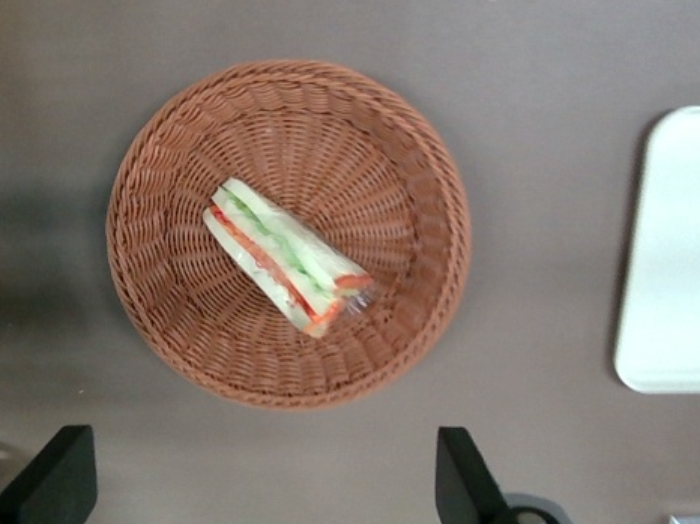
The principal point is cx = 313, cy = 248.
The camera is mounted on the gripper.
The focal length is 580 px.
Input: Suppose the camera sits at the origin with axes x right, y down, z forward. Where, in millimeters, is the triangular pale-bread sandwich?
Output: [-22, 7, 429]
